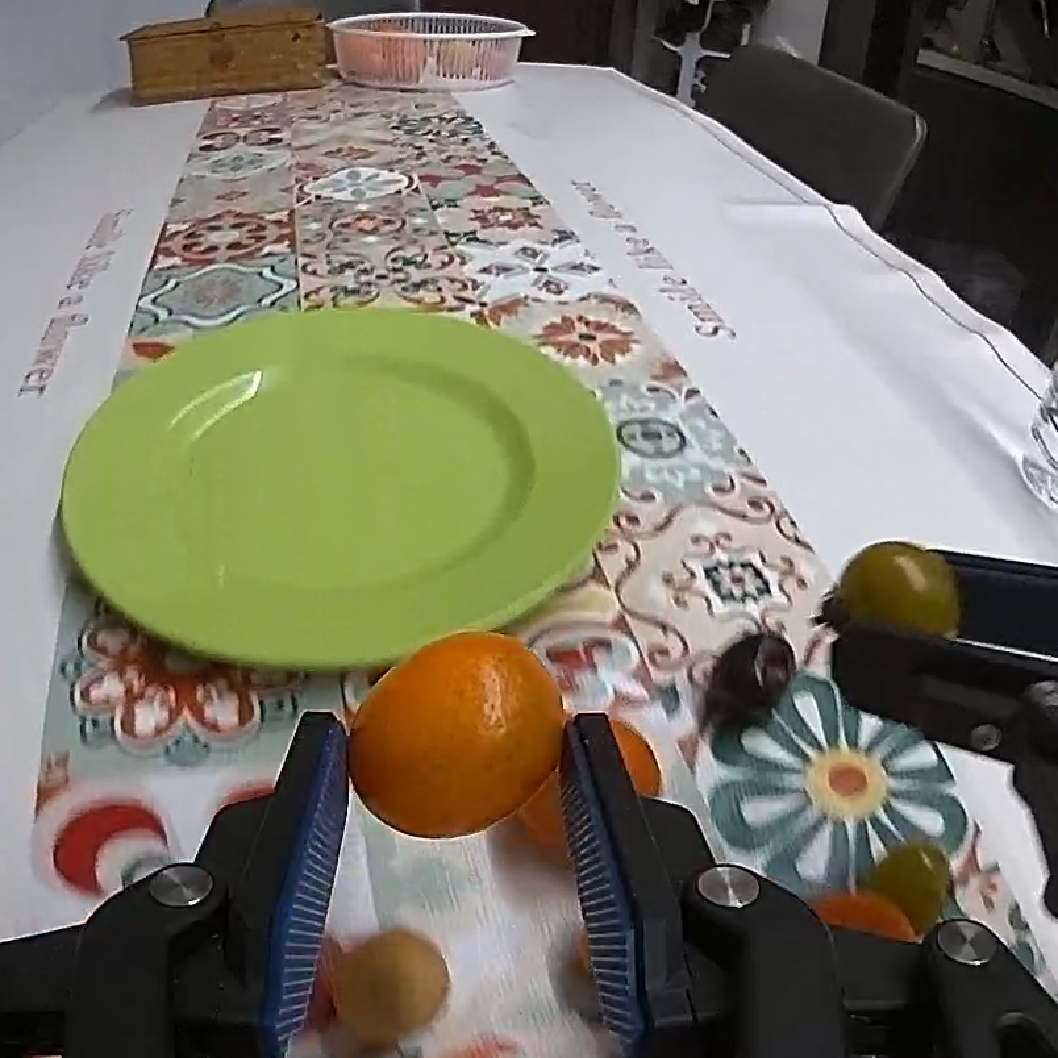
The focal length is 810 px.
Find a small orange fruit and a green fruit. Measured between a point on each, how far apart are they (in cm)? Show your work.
Small orange fruit: pixel (458, 730), depth ≈ 11.2 cm
Green fruit: pixel (896, 582), depth ≈ 14.6 cm
Offset in the image plane ≈ 9.0 cm
Depth offset = 14.6 - 11.2 = 3.4 cm
Distance = √(offset in the image plane² + depth offset²) = √(9.0² + 3.4²) = 9.6 cm
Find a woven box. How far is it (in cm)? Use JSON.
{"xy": [267, 48], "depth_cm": 85.9}
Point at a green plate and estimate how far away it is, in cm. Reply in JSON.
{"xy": [304, 487], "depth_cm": 31.6}
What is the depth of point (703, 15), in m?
1.74
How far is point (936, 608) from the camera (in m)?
0.14
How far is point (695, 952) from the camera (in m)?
0.07
